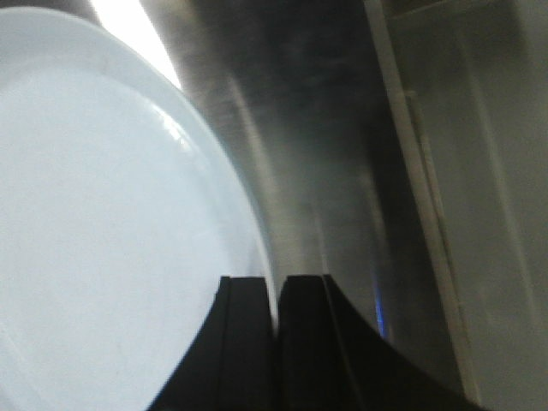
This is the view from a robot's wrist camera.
The point at (525, 212) lies at roughly 0.904 m from the camera.
The point at (498, 37) has a depth from the camera of 0.814 m.
Measured from the camera, the point at (54, 390) is 0.167 m away.
When the point at (283, 33) and the point at (217, 177) are compared by camera distance, the farther is the point at (283, 33).
The photo places the point at (164, 201) at a depth of 0.139 m.
